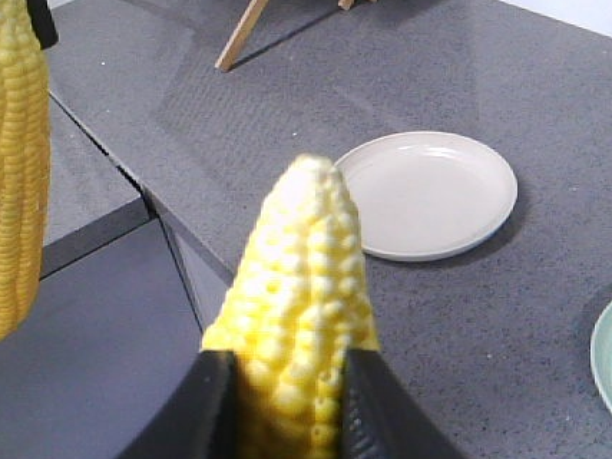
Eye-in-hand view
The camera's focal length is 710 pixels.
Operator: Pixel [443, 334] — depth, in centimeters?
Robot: Pixel [443, 334] sits about 63.3 centimeters away.
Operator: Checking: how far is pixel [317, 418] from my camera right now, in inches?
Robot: That's 3.6 inches.
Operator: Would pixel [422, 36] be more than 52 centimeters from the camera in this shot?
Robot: yes
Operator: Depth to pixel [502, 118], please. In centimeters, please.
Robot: The depth is 85.1 centimeters.
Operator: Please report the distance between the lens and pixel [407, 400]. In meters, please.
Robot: Pixel [407, 400] sits about 0.096 meters away.
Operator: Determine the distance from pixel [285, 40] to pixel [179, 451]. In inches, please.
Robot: About 42.1 inches.
